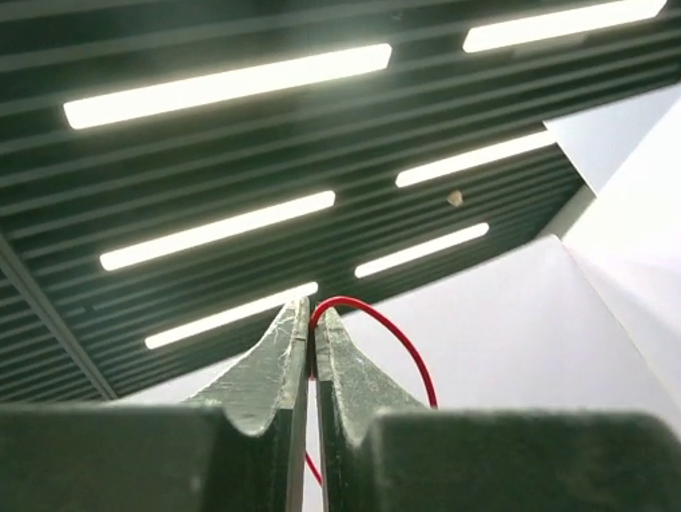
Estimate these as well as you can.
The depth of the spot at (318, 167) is 8.3 feet.
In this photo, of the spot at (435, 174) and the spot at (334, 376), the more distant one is the spot at (435, 174).
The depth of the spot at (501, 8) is 7.3 feet.
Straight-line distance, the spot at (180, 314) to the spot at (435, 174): 5.6 feet.
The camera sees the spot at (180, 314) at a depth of 10.0 feet.
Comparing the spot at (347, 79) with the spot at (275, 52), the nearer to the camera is the spot at (275, 52).
